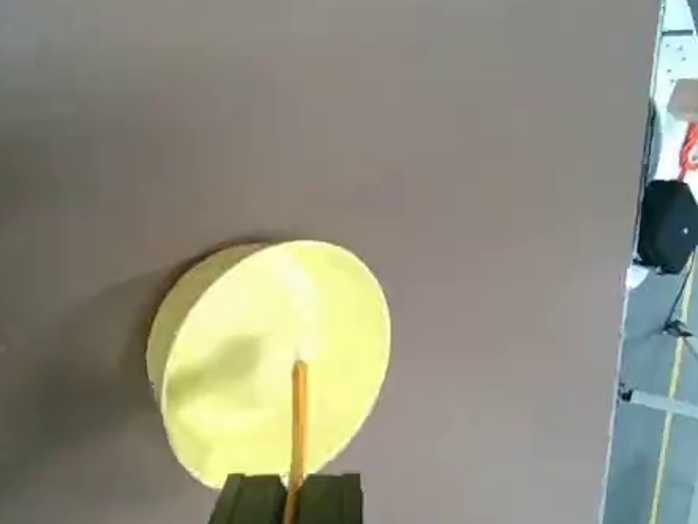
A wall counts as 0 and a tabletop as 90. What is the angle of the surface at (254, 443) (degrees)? 26 deg
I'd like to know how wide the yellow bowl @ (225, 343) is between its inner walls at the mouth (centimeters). 11 centimetres
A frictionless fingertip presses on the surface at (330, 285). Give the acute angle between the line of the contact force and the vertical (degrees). 66 deg
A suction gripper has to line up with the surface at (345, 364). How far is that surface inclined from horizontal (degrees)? 61 deg
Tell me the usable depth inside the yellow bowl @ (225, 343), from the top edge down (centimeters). 4 centimetres
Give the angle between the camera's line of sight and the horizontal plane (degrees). 48 deg
